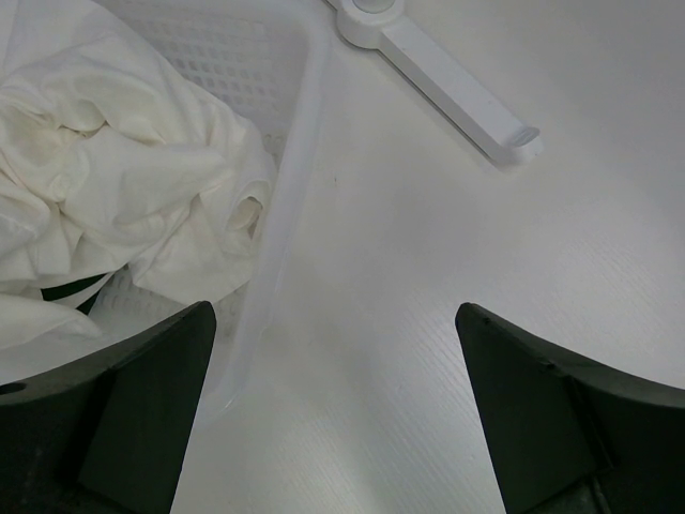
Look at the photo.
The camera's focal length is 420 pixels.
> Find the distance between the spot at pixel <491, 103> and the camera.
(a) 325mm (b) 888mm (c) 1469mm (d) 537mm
a
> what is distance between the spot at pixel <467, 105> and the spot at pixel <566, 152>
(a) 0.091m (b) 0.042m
a
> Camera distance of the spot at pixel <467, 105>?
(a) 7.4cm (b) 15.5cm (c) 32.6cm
c
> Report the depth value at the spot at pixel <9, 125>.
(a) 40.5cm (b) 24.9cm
b
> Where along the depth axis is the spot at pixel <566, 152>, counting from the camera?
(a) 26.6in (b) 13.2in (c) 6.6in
b
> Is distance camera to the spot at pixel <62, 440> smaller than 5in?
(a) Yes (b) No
a
